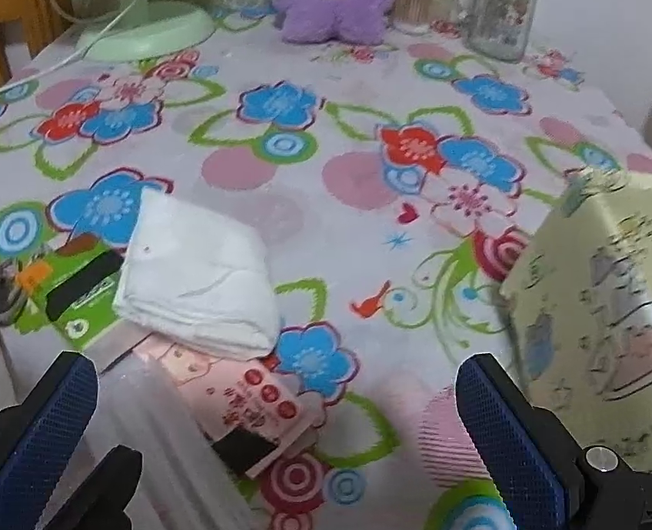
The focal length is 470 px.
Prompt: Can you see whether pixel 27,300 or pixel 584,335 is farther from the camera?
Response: pixel 27,300

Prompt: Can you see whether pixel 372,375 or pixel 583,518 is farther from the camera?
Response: pixel 372,375

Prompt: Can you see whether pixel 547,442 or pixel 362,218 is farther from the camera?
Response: pixel 362,218

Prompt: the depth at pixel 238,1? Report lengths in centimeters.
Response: 57.7

